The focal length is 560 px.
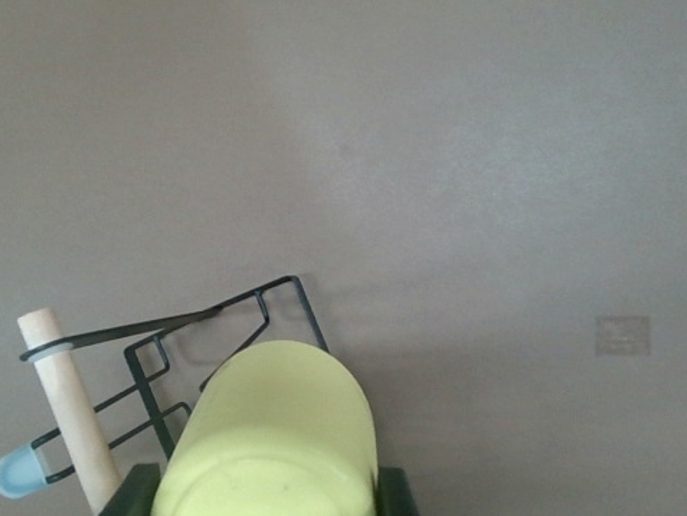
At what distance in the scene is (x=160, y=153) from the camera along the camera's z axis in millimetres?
376

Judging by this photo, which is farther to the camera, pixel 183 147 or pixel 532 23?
pixel 183 147

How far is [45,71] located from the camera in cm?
38.9

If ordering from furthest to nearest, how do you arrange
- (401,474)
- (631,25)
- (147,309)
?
(147,309) > (631,25) > (401,474)

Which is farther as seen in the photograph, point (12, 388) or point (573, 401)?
point (12, 388)

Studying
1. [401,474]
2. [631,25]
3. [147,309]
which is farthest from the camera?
[147,309]

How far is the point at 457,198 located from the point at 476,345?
9.1 centimetres

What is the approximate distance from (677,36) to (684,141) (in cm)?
5.9

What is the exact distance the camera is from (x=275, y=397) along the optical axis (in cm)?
15.5

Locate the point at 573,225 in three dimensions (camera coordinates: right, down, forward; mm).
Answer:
(136, -19, 339)

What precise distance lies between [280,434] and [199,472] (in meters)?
0.021

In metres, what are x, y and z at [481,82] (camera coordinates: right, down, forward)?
(0.083, -0.105, 0.348)

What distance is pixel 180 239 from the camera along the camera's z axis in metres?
0.373

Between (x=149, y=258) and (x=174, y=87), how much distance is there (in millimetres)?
117

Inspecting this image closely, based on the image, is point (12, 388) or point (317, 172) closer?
point (317, 172)

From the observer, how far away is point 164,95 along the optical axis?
0.376 m

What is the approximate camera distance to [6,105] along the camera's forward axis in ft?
1.288

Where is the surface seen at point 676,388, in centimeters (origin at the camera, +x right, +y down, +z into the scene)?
(19.3, 7.6, 33.0)

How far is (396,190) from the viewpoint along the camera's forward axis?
354 mm

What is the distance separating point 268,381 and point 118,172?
0.881 feet

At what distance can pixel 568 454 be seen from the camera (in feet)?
1.107

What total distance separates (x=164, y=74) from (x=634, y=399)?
361 millimetres

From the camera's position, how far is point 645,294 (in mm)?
333
